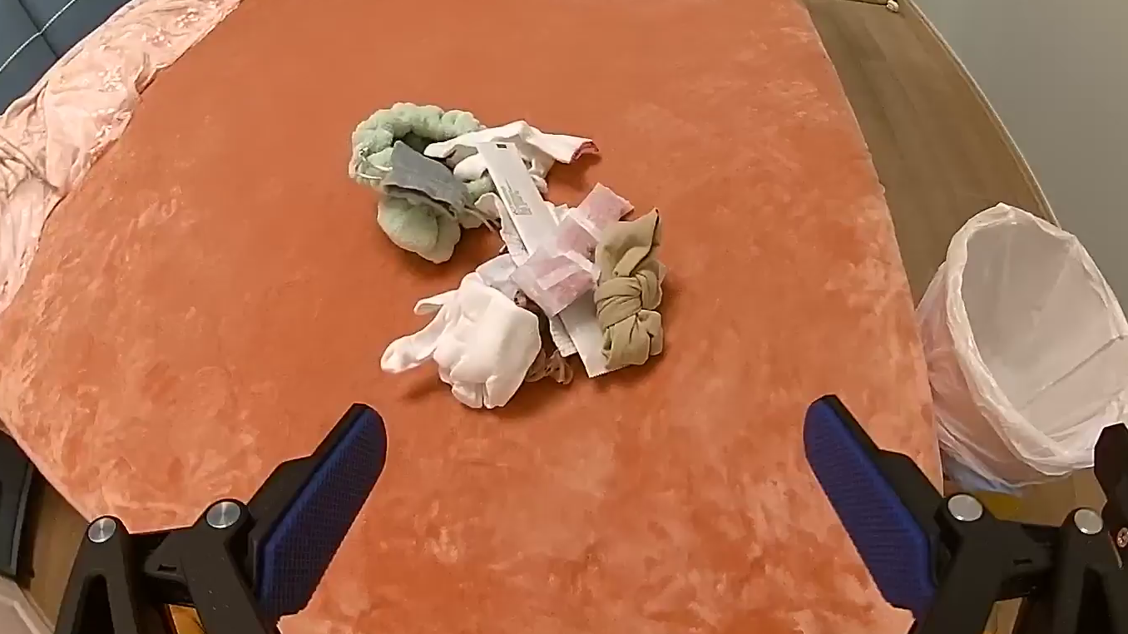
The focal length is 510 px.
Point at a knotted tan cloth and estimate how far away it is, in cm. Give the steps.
Position in the image: (628, 292)
Endpoints: (628, 220), (628, 364)
Span in pixels = 364 - 220 = 144 px
Real span: about 10.0 cm
Distance = focal length * real span / span in pixels = 510 * 10.0 / 144 = 35.4 cm
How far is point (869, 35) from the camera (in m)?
1.55
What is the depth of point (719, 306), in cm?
38.7
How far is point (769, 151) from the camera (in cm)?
48.8
